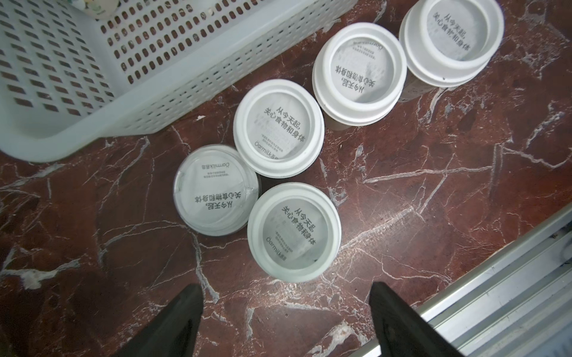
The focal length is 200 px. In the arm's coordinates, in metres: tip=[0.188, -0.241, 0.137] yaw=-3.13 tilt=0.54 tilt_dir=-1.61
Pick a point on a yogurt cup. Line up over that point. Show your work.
Yogurt cup: pixel (295, 227)
Going straight down, the gripper lands at: (283, 253)
Offset right in the picture ~ 0.008 m
Offset up in the picture ~ 0.018 m
Picture right, in the arm's axes = (cos(yaw), sin(yaw)) = (cos(-3.13), sin(-3.13)) = (-1.000, -0.012)
Picture up, in the arm's axes = (-sin(yaw), cos(yaw)) = (0.012, -1.000)
Move = offset right * picture right + offset up * picture up = 0.008 * (-1.000, -0.012) + 0.018 * (0.012, -1.000) = (-0.008, -0.018) m
New position = tip + move = (0.188, -0.241) + (-0.008, -0.018) = (0.180, -0.259) m
Distance to move = sqrt((-0.008)**2 + (-0.018)**2) = 0.01970 m
Lined up before moving (within 0.02 m)? 0.01970 < 0.02, so yes
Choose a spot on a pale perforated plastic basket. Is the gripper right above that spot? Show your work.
Pale perforated plastic basket: pixel (94, 78)
Going straight down, the gripper lands at: (283, 253)
Offset right in the picture ~ -0.190 m
Offset up in the picture ~ 0.152 m
Picture right, in the arm's axes = (cos(yaw), sin(yaw)) = (cos(-3.13), sin(-3.13)) = (-1.000, -0.012)
Picture up, in the arm's axes = (-sin(yaw), cos(yaw)) = (0.012, -1.000)
Move = offset right * picture right + offset up * picture up = -0.190 * (-1.000, -0.012) + 0.152 * (0.012, -1.000) = (0.192, -0.150) m
New position = tip + move = (0.188, -0.241) + (0.192, -0.150) = (0.380, -0.391) m
Distance to move = sqrt(0.192**2 + (-0.150)**2) = 0.244 m
Lined up (within 0.02 m)? 0.244 >= 0.02, so no
